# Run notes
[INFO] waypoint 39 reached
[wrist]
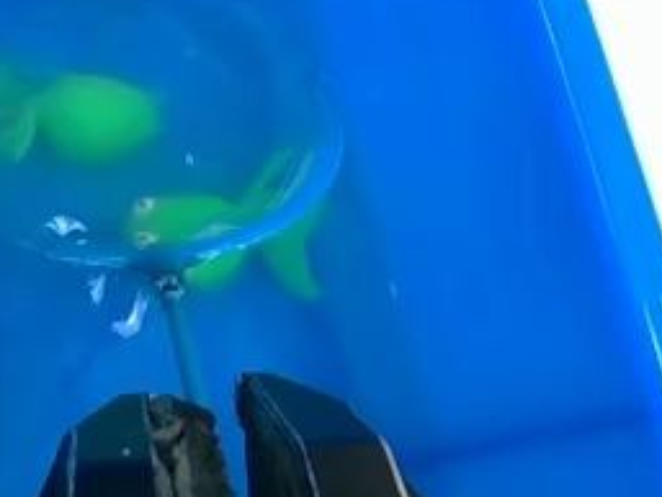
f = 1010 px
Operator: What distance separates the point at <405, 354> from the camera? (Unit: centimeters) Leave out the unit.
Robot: 19.7
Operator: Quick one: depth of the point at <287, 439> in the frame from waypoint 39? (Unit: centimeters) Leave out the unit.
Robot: 7.5
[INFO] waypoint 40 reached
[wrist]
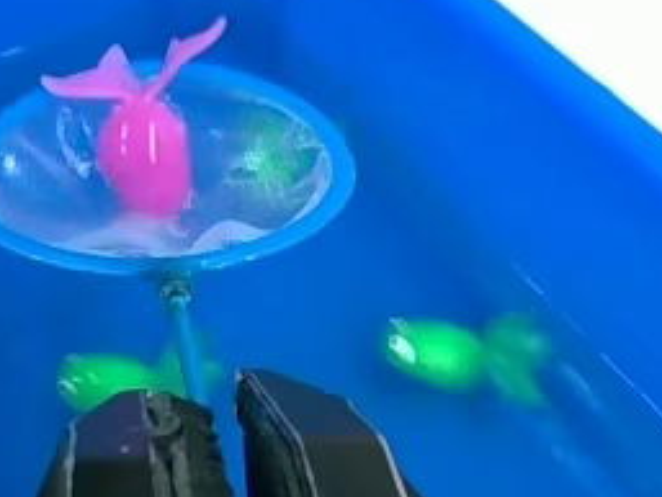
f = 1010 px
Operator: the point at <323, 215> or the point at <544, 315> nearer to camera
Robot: point at <323, 215>
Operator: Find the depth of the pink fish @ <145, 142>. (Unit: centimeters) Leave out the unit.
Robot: 20.0
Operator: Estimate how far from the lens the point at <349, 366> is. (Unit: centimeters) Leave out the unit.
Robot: 23.5
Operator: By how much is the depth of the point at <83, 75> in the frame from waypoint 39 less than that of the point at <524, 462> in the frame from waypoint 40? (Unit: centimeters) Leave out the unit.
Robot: 3.6
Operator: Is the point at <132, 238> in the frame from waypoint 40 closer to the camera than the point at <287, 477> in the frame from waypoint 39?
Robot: nope
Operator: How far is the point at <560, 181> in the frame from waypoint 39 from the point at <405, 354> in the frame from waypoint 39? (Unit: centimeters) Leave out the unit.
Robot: 4.1
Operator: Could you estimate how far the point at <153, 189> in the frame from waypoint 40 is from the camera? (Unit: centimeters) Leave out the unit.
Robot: 20.1
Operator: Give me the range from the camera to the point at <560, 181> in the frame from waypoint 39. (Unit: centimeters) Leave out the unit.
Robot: 19.3
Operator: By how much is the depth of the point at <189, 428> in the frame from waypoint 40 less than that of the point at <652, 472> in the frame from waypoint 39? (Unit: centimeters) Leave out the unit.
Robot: 9.6
